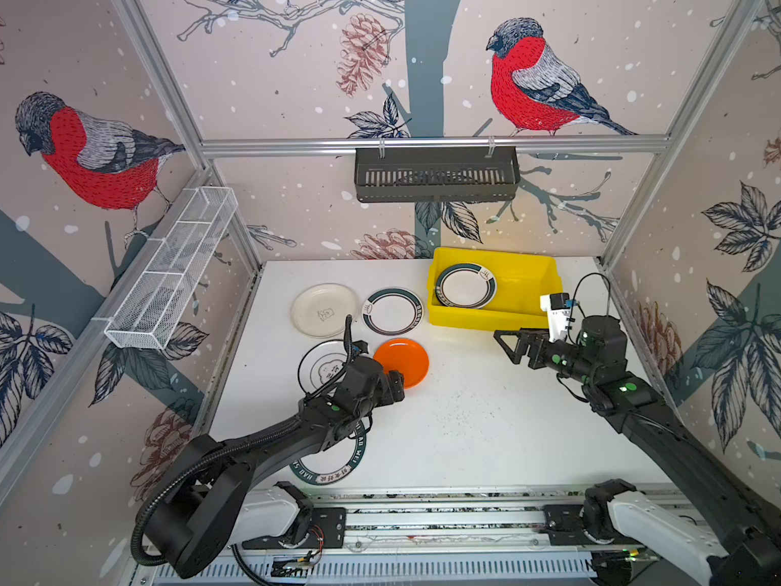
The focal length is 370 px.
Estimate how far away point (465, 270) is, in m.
1.18
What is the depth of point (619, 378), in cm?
61.6
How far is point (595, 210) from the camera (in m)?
1.15
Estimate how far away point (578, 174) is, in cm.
106.0
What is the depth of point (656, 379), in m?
1.02
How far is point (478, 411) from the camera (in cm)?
91.0
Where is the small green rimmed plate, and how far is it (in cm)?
(390, 311), 111.0 cm
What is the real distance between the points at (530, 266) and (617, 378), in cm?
59.9
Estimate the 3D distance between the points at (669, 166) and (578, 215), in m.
0.26
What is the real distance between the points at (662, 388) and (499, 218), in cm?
66.5
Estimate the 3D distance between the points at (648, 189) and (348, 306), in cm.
93.6
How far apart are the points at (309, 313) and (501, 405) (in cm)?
60.6
